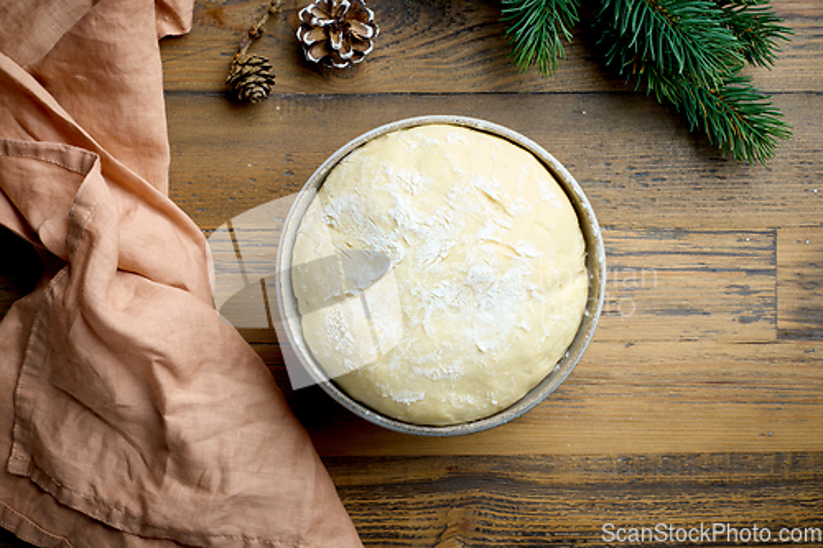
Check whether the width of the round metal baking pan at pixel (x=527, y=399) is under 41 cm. Yep
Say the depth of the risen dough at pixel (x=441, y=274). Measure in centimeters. About 38.6 cm
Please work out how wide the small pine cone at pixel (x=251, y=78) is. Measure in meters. About 0.040 m
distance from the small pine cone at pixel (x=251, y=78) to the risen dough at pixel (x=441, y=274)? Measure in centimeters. About 24.2 cm
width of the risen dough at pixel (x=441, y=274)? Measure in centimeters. About 20.0 cm
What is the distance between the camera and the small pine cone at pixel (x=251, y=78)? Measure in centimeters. About 48.6 cm
